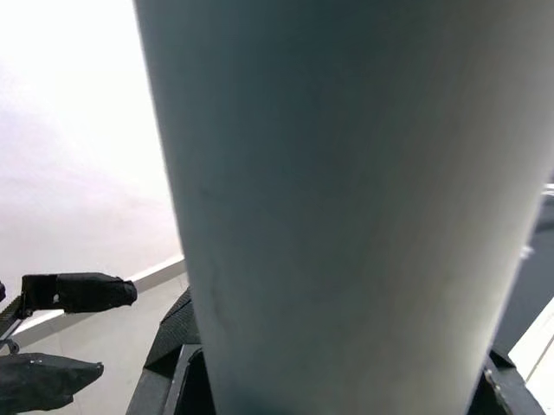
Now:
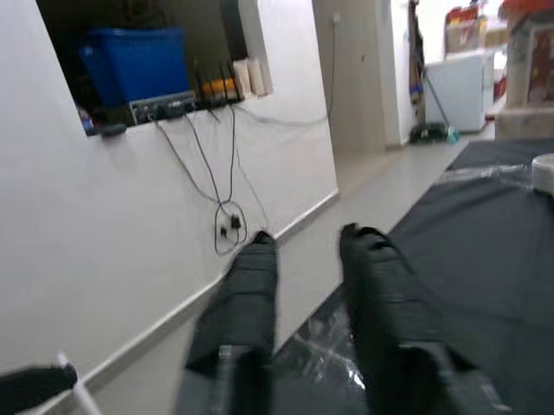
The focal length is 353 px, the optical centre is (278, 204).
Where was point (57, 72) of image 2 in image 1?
out of view
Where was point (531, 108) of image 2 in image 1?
out of view
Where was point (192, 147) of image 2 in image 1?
hidden
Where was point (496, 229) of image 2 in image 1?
out of view
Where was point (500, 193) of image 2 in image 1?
out of view
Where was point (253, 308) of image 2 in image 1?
on the gripper
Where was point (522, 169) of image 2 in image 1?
out of view
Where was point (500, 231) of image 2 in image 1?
out of view
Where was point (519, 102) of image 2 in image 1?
out of view
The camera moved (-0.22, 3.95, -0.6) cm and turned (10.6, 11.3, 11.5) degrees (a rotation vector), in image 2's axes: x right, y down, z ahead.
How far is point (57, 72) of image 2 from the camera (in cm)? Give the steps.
Match in image 1: out of view, so can't triangulate
Depth by eye ≈ 107.2 cm
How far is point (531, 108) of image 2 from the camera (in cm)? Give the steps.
Match in image 1: out of view, so can't triangulate
Depth by eye ≈ 88.1 cm
